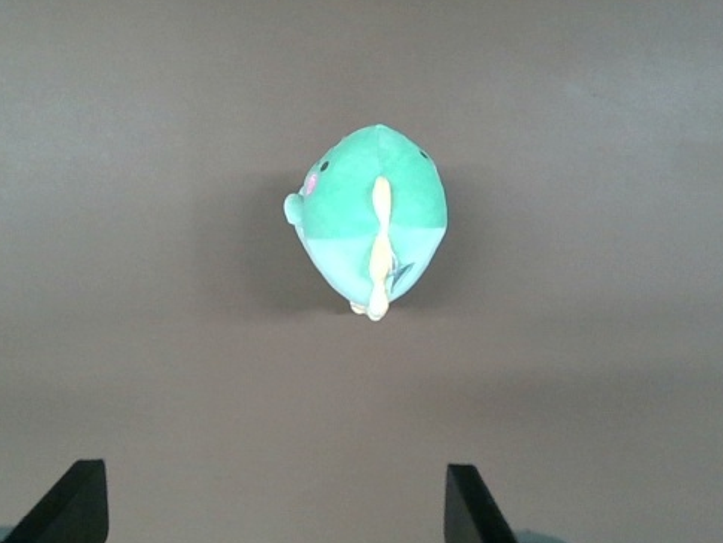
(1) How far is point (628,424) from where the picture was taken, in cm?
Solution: 59.2 cm
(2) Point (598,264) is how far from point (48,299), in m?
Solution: 0.537 m
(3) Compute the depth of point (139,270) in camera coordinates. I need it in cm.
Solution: 54.7 cm
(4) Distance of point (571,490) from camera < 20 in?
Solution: no
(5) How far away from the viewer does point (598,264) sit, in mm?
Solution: 571 mm
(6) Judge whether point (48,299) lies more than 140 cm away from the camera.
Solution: no
